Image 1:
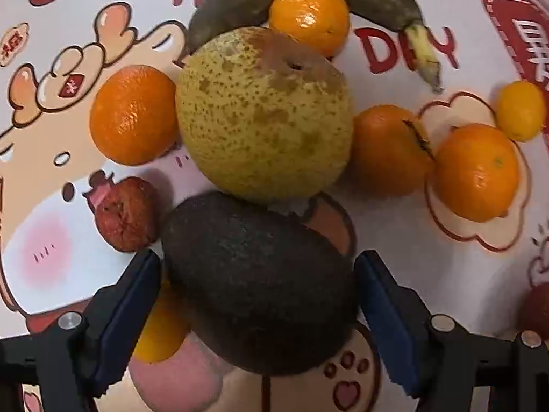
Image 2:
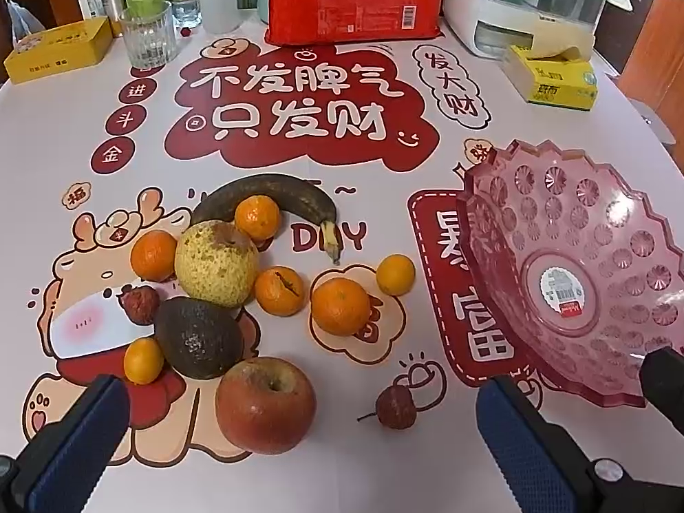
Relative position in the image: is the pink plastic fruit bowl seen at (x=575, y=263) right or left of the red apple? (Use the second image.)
right
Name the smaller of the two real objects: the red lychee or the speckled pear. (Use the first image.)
the red lychee
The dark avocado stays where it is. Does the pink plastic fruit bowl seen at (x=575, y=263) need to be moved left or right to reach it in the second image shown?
left
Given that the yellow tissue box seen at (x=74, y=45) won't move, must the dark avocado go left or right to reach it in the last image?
left
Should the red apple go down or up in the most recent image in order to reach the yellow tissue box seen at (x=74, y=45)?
up
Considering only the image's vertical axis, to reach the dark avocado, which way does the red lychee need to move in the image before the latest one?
down
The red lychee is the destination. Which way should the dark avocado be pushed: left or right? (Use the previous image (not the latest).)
left
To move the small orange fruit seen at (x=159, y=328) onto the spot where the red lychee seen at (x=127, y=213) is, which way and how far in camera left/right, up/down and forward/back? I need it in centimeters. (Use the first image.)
1.3 centimetres left / 4.6 centimetres up / 0.8 centimetres forward
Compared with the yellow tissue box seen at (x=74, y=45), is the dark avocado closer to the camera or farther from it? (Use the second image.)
closer
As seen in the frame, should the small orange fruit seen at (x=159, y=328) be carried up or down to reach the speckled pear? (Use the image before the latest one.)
up
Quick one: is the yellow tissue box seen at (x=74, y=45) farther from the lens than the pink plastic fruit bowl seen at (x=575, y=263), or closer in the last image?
farther
